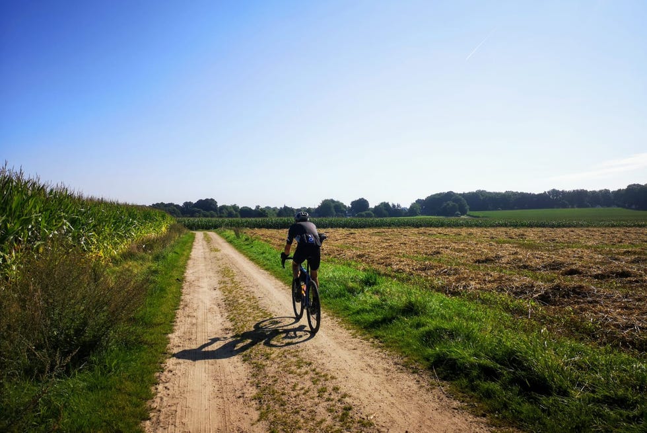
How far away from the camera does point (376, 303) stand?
7918mm

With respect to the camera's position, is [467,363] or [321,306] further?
[321,306]

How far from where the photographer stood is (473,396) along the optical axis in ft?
13.6

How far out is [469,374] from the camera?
4.61 metres

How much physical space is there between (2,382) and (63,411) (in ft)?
2.37

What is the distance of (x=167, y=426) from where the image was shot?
366 cm

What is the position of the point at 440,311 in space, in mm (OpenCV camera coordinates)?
(2785, 2244, 7070)

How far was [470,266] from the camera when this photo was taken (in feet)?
46.4

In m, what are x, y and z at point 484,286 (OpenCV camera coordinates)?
(5.47, 2.37, 10.08)

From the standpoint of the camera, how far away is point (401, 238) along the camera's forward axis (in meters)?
30.1

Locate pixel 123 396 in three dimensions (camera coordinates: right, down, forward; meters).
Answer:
(-2.76, 2.48, 4.10)

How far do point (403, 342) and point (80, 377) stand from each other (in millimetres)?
5360

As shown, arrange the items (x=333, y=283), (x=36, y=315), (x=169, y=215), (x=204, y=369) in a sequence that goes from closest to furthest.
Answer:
(x=36, y=315), (x=204, y=369), (x=333, y=283), (x=169, y=215)

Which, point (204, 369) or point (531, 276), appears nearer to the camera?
point (204, 369)

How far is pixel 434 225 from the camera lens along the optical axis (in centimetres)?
6209

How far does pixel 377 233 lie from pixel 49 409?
39534 mm

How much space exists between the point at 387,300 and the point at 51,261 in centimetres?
710

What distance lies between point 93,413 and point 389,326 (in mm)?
5187

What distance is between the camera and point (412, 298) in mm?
7508

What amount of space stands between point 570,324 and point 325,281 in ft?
22.1

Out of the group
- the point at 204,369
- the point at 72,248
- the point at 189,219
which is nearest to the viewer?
the point at 204,369

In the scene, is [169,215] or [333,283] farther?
[169,215]

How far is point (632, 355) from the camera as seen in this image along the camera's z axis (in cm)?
527
